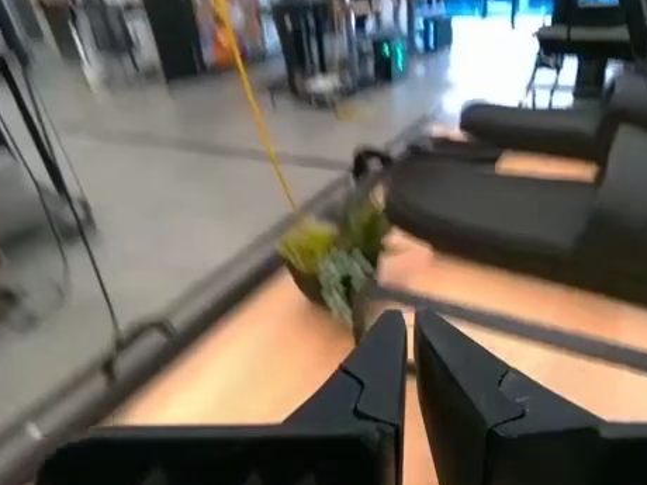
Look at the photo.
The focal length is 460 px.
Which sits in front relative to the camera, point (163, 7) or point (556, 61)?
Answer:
Point (556, 61) is closer.
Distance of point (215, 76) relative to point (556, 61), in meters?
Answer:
Close to 5.21 meters.
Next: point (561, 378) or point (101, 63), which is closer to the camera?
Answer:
Point (561, 378) is closer to the camera.
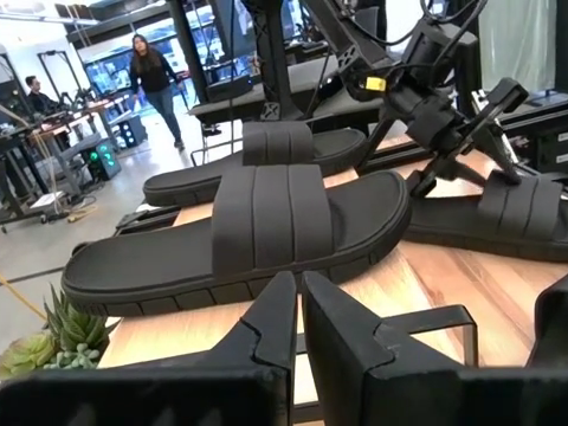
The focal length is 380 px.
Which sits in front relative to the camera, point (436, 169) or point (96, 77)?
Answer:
Point (436, 169) is closer.
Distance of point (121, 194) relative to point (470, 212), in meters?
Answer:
Close to 4.04 meters.
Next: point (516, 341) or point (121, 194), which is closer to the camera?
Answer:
Point (516, 341) is closer to the camera.
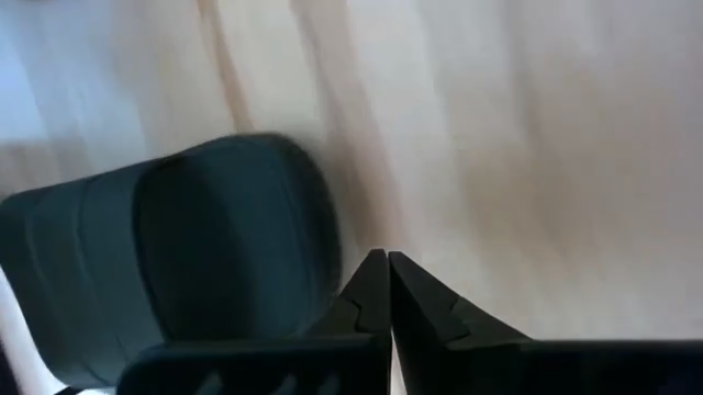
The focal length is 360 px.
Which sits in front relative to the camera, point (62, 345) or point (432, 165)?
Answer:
Point (432, 165) is closer.
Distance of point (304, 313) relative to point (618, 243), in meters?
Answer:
Close to 0.11 meters.
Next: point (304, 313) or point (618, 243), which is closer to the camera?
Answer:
Point (618, 243) is closer to the camera.
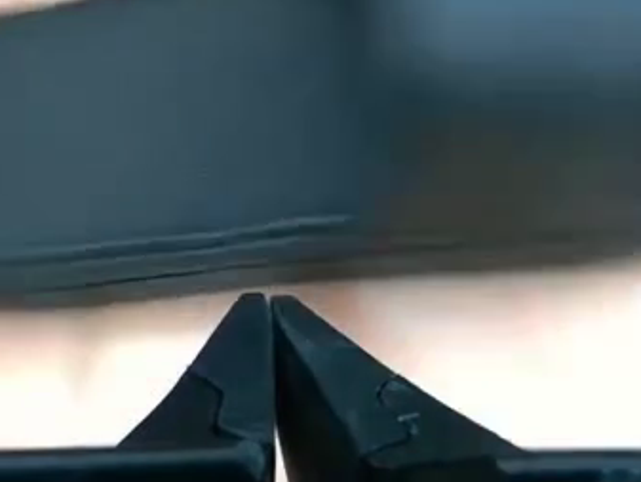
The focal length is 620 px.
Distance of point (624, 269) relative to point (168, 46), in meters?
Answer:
Close to 0.13 meters.
